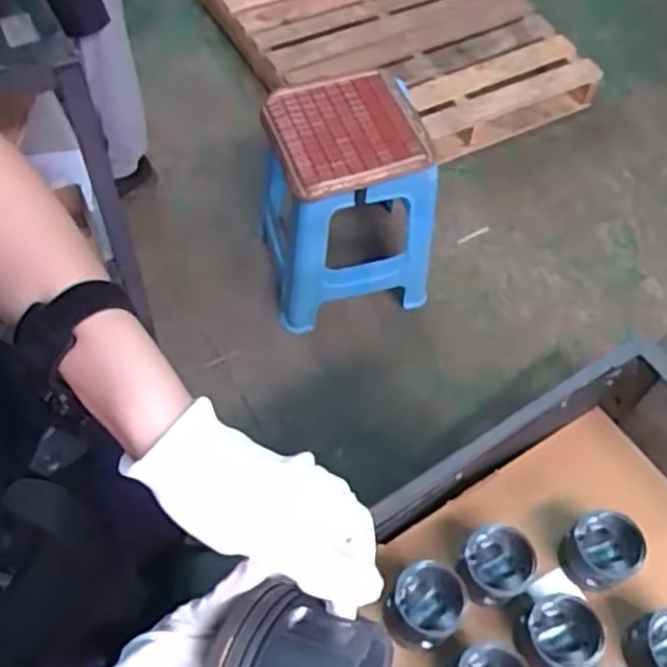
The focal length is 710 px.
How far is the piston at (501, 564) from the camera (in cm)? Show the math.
Edge pixels: (496, 524), (496, 605)
True size ~ 10.2 cm
Size in pixels = 605 - 524 = 81 px
Depth = focal length * true size / size in pixels = 710 * 10.2 / 81 = 89.4 cm
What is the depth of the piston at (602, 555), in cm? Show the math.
Edge pixels: (557, 550), (647, 550)
True size ~ 11.5 cm
Size in pixels = 647 - 557 = 90 px
Depth = focal length * true size / size in pixels = 710 * 11.5 / 90 = 90.7 cm
